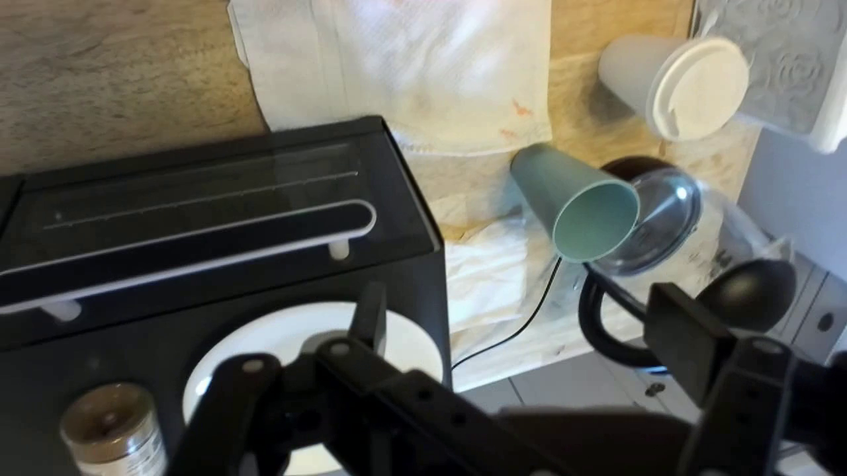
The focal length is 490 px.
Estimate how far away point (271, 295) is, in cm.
28.7
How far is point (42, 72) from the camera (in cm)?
36.5
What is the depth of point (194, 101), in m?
0.405
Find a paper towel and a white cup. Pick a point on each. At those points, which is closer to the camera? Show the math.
Paper towel: at (437, 65), depth ≈ 43.8 cm
White cup: at (677, 78), depth ≈ 39.4 cm
Compare the depths: 39.4 < 43.8
Closer to the camera: white cup
